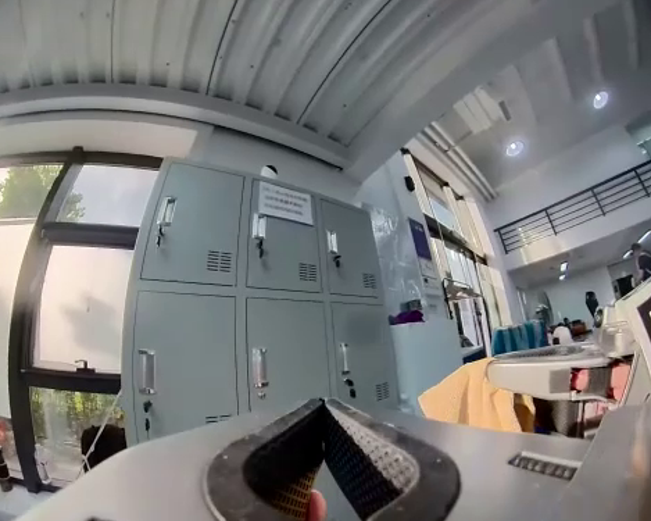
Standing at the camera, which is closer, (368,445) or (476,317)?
(368,445)

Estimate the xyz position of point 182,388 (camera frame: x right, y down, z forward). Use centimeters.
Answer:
(-34.6, 29.5, 37.9)

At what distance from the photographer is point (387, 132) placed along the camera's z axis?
151.5 cm

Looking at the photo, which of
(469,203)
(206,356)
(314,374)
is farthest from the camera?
(469,203)

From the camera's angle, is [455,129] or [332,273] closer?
[332,273]

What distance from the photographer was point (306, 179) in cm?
159.4

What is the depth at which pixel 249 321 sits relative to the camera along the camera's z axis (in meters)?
0.541

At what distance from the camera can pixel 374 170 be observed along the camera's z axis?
1871mm

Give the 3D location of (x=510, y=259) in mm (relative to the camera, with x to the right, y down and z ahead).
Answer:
(5469, -249, 5161)

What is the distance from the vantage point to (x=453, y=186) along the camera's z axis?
212.67 inches

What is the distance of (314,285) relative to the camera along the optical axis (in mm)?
708

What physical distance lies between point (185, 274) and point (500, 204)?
7987 millimetres

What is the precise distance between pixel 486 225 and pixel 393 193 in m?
4.935

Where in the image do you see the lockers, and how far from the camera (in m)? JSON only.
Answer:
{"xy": [254, 311], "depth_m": 0.561}

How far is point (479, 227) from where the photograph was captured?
528.6cm

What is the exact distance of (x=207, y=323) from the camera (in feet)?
1.576

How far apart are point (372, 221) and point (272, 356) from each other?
0.892 metres

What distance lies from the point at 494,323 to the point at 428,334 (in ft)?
15.374
